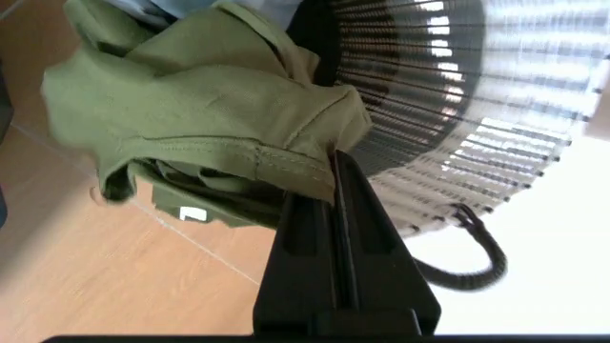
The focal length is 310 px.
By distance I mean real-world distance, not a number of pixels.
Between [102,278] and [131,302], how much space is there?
0.300ft

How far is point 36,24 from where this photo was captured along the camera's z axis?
440 millimetres

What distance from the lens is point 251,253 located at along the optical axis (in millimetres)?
774

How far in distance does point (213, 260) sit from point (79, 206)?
0.30 metres

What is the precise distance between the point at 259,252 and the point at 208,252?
129mm

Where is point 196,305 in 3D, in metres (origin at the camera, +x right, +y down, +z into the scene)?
(-0.266, 0.335, 0.764)

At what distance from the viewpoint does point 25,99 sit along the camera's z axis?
1.549 feet

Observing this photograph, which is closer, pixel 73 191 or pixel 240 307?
pixel 73 191

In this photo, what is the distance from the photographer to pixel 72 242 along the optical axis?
22.83 inches

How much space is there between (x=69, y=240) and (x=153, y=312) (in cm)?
26.3

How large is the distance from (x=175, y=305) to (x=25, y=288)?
11.46 inches

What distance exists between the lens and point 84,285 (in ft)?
2.03

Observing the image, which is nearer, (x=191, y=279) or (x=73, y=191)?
(x=73, y=191)

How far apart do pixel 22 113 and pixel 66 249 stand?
26.0 cm

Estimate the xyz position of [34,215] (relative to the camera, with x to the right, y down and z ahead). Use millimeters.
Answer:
(-474, 78, 534)

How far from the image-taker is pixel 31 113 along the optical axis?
0.48 m

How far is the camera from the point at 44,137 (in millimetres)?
500

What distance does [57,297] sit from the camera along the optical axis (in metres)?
0.60

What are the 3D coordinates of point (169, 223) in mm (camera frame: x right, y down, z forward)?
(-287, 111, 656)

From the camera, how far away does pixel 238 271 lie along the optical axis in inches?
30.71
